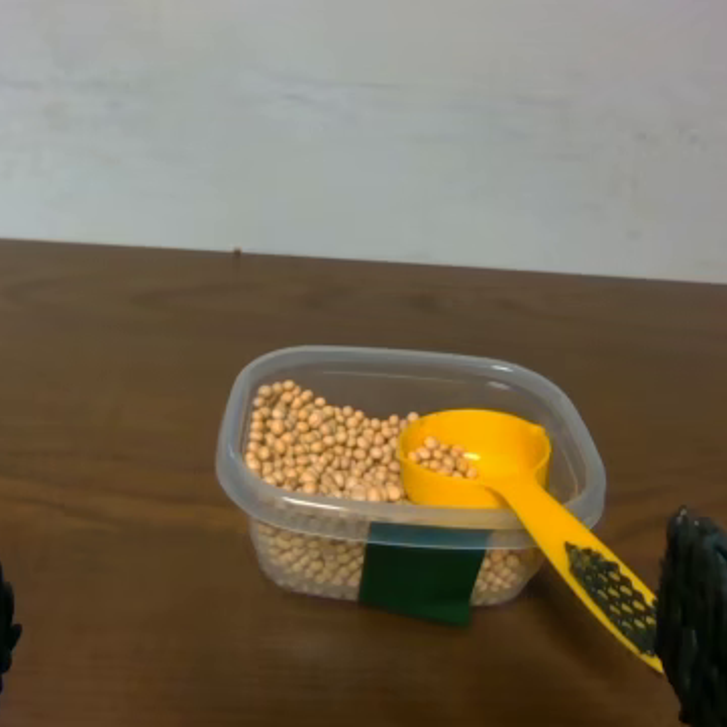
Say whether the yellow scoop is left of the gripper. Nope.
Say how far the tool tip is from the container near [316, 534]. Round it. Approx. 0.15 m.
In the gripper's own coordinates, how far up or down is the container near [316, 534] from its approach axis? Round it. Down: 0.09 m.
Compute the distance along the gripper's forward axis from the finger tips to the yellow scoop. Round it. Approx. 0.18 m.
